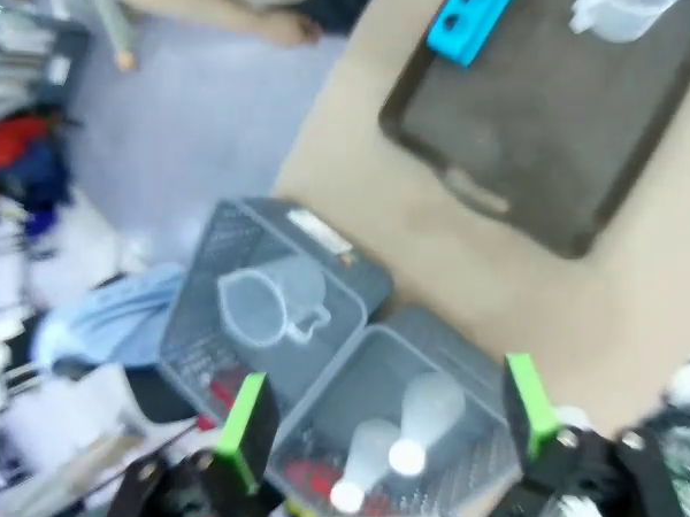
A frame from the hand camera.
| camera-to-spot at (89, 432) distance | 10 feet |
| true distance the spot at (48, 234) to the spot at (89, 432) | 6 feet |
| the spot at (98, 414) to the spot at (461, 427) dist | 11 feet |
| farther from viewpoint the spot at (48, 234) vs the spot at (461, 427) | The spot at (48, 234) |
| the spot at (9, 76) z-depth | 6 feet |
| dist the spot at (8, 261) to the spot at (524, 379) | 12 feet |
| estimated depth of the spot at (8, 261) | 9 feet |
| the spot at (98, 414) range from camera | 9 feet |
